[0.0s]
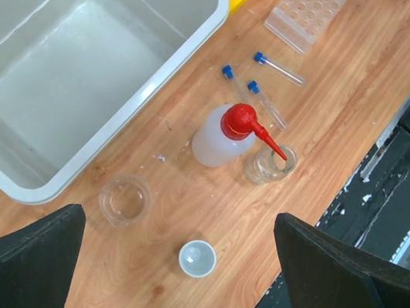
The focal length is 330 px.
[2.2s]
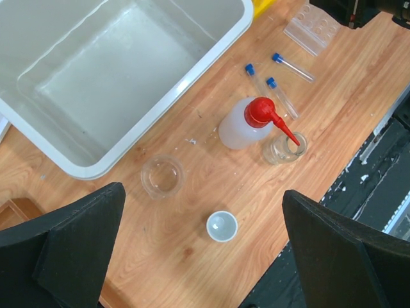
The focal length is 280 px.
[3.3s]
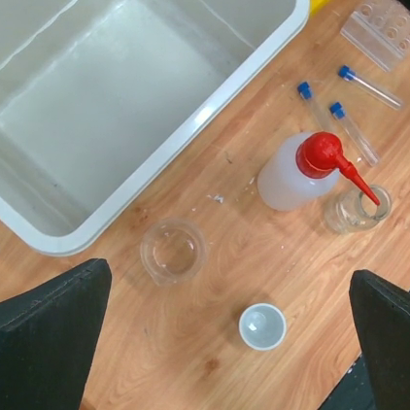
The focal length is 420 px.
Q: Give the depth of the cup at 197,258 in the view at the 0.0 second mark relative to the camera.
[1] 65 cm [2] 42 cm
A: [2] 42 cm
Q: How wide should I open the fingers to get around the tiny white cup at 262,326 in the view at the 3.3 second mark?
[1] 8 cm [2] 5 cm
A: [2] 5 cm
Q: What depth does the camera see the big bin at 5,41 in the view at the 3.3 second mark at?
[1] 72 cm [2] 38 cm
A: [2] 38 cm
